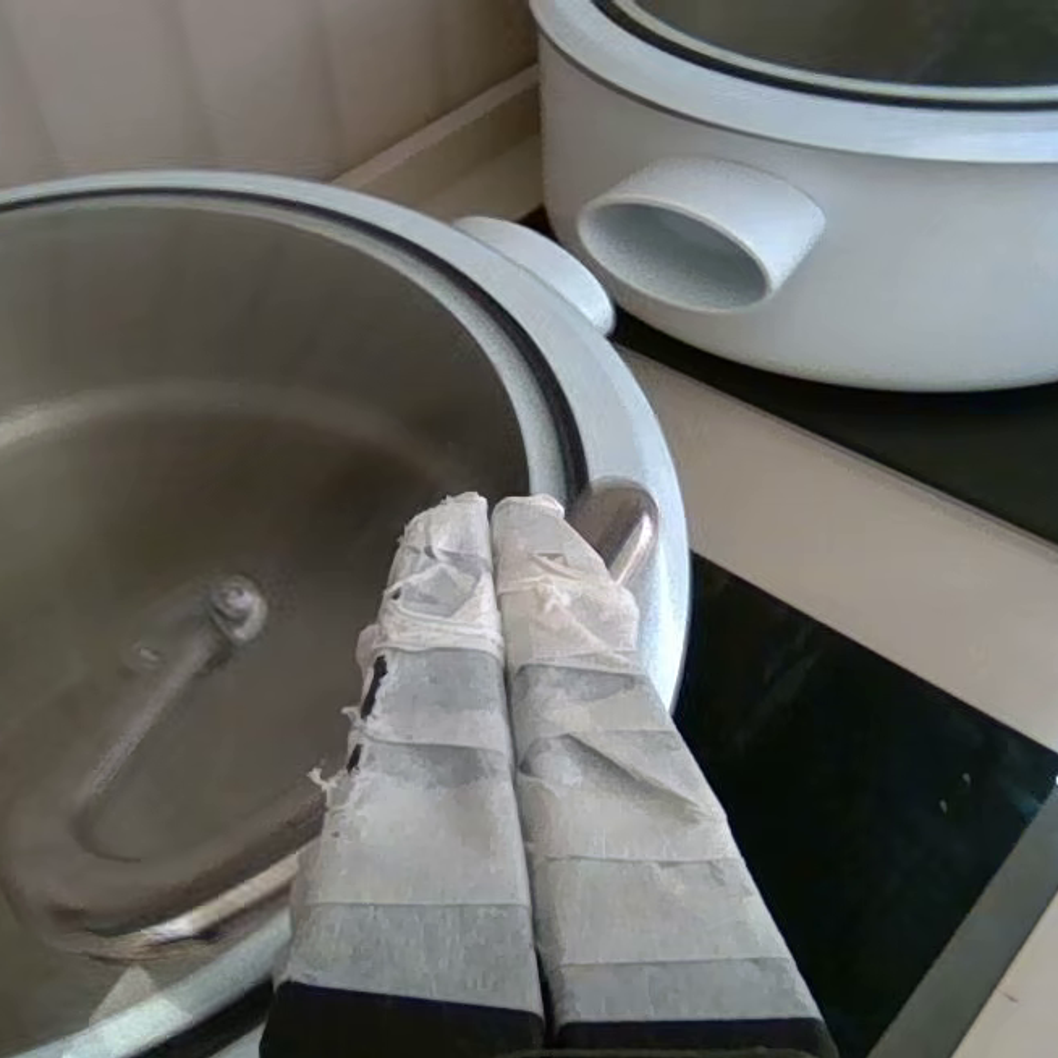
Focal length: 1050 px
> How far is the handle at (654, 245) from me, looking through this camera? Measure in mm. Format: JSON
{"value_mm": 400}
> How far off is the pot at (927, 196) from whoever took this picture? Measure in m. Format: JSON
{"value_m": 0.352}
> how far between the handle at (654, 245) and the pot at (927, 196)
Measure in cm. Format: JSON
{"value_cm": 9.4}
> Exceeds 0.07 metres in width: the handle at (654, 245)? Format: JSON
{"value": false}
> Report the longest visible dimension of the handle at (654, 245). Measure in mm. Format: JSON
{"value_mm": 86}
